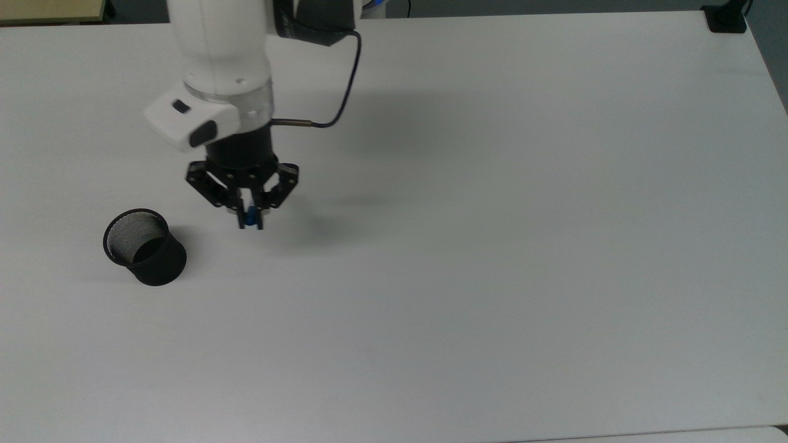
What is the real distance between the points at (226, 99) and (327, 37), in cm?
12.8
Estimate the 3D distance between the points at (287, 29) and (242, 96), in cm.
9.3
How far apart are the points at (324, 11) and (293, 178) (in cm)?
19.7
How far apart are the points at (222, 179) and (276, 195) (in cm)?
6.6
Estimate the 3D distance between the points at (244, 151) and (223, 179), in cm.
7.8
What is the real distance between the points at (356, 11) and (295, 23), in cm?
6.3
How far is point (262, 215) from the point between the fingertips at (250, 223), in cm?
3.1
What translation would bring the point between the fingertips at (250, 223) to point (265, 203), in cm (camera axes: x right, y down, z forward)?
2.8, -2.6, -3.6
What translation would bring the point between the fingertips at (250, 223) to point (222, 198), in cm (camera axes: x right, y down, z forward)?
-2.3, -3.2, -4.6
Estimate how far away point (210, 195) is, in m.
0.669
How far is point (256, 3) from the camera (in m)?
0.490
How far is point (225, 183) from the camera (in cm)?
64.6
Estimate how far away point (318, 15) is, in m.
0.548
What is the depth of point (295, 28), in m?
0.569
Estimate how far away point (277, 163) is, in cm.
65.5
